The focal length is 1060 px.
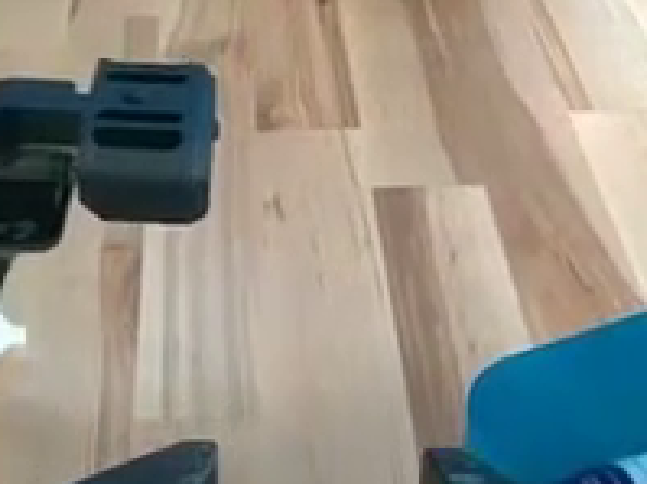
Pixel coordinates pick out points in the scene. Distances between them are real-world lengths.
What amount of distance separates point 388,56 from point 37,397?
9.32 inches

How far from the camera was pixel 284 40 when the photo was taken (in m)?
0.492

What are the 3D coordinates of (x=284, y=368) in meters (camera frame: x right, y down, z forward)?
(-0.013, 0.041, 0.341)

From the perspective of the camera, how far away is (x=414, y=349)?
0.349 meters

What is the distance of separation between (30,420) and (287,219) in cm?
12.7

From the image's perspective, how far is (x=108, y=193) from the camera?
256 mm

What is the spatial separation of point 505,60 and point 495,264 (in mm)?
136

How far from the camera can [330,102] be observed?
1.498 feet

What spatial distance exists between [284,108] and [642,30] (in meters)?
0.175

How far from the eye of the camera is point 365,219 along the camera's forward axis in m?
0.399

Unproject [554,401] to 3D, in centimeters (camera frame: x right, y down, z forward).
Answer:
(5.7, 4.0, 27.1)

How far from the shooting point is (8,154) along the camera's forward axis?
0.869ft

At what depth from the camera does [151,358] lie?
342mm

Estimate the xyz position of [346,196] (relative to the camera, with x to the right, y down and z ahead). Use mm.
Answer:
(8, -17, 409)

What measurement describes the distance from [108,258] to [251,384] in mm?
79

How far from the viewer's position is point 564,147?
0.437m

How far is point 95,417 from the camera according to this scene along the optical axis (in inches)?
12.68

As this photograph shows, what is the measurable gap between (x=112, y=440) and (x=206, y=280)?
0.247 ft
